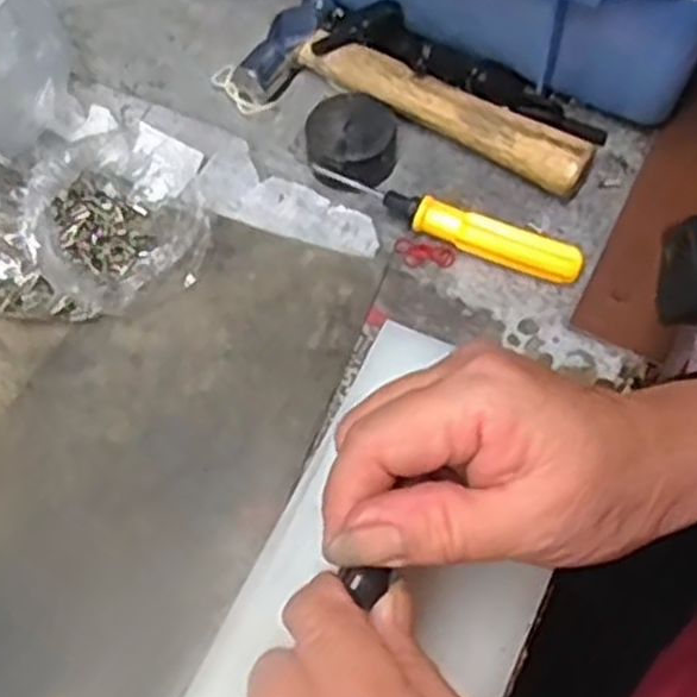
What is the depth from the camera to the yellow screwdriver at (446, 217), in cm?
38.5
